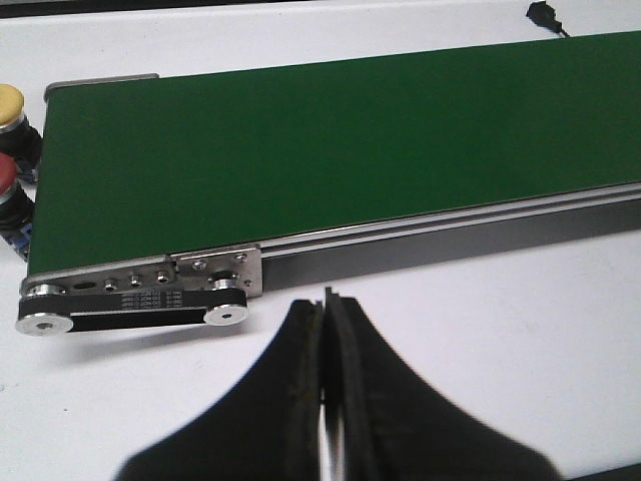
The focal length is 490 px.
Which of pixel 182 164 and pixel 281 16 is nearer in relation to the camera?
pixel 182 164

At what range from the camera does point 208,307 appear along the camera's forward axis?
293 mm

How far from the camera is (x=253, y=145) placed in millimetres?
333

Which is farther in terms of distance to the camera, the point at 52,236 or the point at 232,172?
the point at 232,172

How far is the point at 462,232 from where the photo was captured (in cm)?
38.6

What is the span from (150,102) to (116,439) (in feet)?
0.721

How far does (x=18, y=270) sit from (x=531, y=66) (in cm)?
41.3

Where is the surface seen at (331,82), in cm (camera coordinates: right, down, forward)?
(0.7, -10.2, 37.0)

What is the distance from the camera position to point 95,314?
0.884ft

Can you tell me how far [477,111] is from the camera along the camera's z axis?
1.186ft

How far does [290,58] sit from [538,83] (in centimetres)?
23.0

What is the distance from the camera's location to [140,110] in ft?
1.129

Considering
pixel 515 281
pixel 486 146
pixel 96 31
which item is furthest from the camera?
pixel 96 31

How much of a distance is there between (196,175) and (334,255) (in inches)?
4.62

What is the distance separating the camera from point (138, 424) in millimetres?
300

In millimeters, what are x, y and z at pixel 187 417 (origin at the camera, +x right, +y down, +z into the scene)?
(-82, 122, 304)

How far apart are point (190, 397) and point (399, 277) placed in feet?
0.540

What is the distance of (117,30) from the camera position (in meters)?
0.493

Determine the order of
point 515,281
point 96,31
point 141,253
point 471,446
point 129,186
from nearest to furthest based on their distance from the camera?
point 471,446
point 141,253
point 129,186
point 515,281
point 96,31

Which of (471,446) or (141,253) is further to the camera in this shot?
(141,253)

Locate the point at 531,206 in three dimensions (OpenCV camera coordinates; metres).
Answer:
(0.138, -0.008, 0.324)

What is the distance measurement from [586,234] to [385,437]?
0.383 meters

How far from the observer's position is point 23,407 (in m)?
0.301
